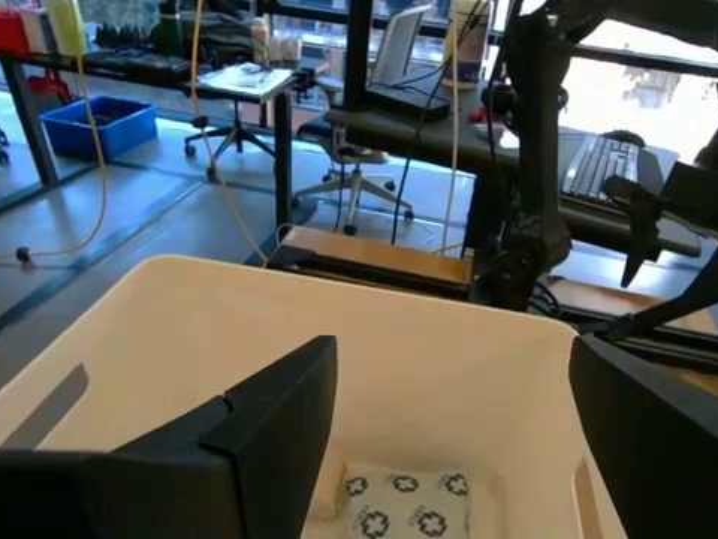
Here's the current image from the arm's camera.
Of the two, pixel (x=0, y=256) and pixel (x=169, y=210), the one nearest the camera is pixel (x=0, y=256).
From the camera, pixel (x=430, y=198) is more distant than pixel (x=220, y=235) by 0.49m.
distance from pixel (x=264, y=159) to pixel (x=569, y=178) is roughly 2.53m
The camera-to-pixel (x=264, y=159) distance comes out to 3.22m.
